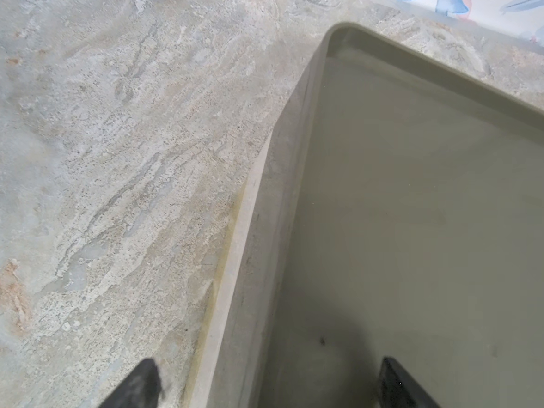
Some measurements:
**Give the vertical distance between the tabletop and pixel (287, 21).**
It's 0.000 m up.

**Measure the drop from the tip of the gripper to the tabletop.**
The drop is 0.195 m.

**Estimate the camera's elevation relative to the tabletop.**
The camera is at 0.297 m.

